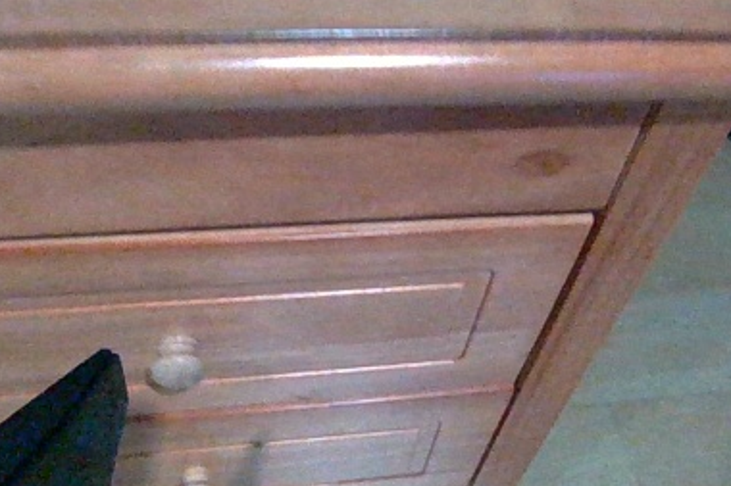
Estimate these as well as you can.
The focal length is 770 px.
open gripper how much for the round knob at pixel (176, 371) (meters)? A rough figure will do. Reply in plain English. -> To fit around the round knob at pixel (176, 371), the fingers should spread 0.02 m.
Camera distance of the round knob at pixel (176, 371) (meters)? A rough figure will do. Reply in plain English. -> The estimated depth of the round knob at pixel (176, 371) from the camera is 0.35 m.
